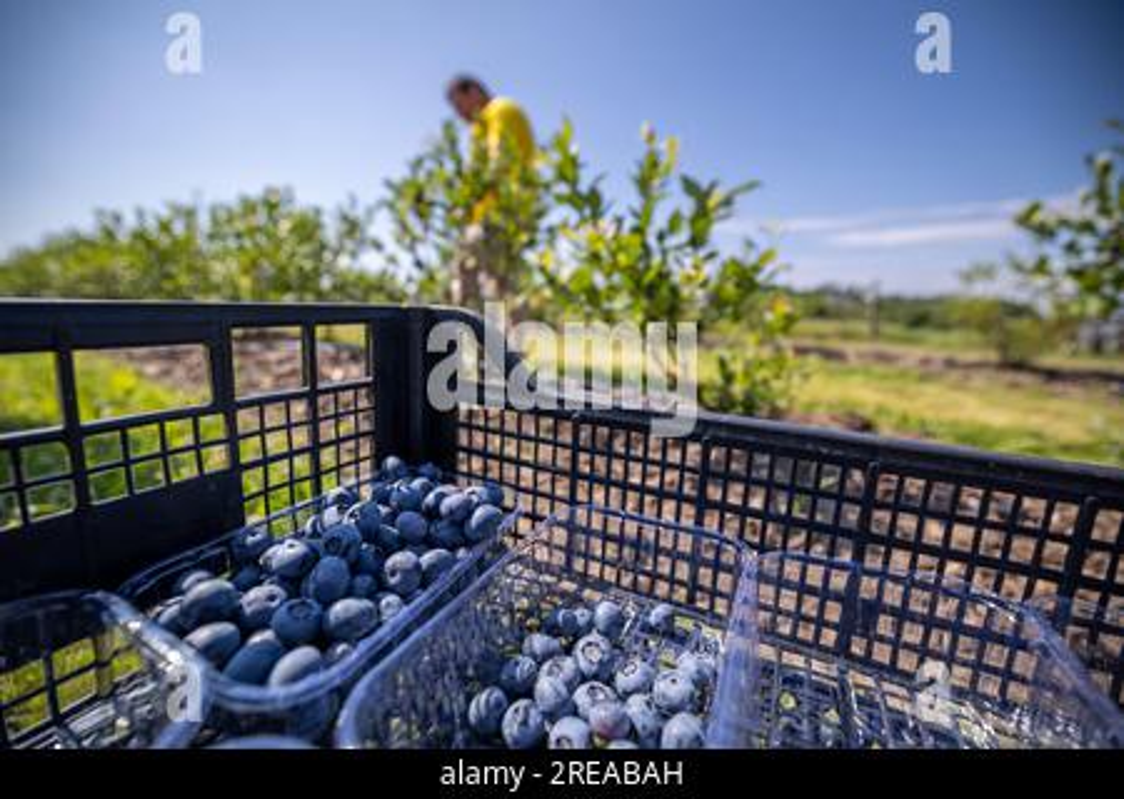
Question: Work out how far the surface at (x=935, y=670) is from the person in yellow shirt located at (x=480, y=235).
Answer: Close to 2.70 meters.

Question: How far from the surface at (x=1045, y=473) is the surface at (x=393, y=448)?
Answer: Estimated: 1.32 meters.

Question: Pick the nearer of the surface at (x=1045, y=473) and the person in yellow shirt located at (x=480, y=235).
Answer: The surface at (x=1045, y=473) is nearer.

Question: Please report the distance between the lens and the surface at (x=598, y=523).
Answer: The camera is 1.42 meters from the surface at (x=598, y=523).

